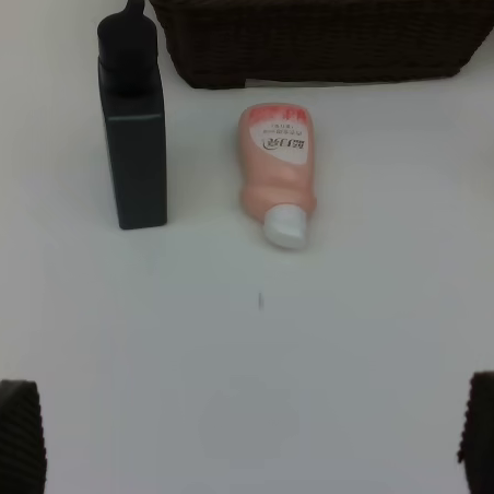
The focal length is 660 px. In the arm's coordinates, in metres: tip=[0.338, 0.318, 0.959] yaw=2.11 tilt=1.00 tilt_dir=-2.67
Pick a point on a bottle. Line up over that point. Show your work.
Bottle: pixel (133, 133)
Where the gripper would land: below the image
Error right in the image ~ -0.042 m
Error up in the image ~ 0.215 m
Image right, in the arm's axes = (cos(yaw), sin(yaw)) = (cos(2.11), sin(2.11)) = (-0.513, 0.858)
Image up, in the arm's axes = (-sin(yaw), cos(yaw)) = (-0.858, -0.513)
Move = error right * image right + error up * image up = -0.042 * (-0.513, 0.858) + 0.215 * (-0.858, -0.513) = (-0.163, -0.146) m
New position = tip + move = (0.338, 0.318) + (-0.163, -0.146) = (0.175, 0.172) m
Length of the move = sqrt((-0.163)**2 + (-0.146)**2) = 0.219 m
Lined up before moving (within 0.02 m)? 0.219 >= 0.02, so no
